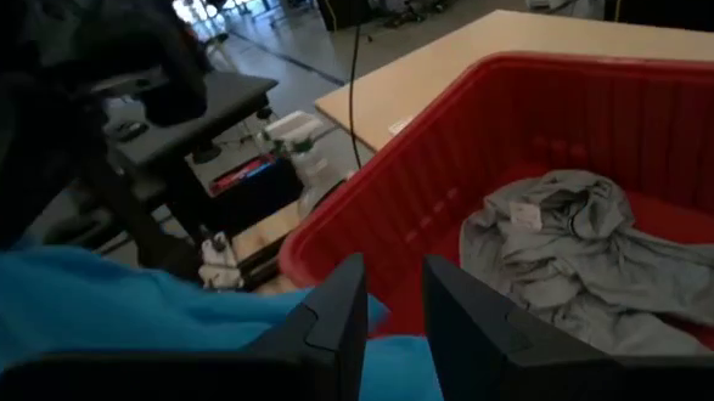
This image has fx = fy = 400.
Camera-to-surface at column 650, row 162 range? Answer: about 49.1cm
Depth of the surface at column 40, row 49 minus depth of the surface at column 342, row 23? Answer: about -431.5cm
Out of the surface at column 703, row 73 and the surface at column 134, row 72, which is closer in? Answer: the surface at column 134, row 72
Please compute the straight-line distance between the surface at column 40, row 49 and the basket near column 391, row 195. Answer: about 37.9cm
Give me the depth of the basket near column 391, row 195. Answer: about 51.0cm
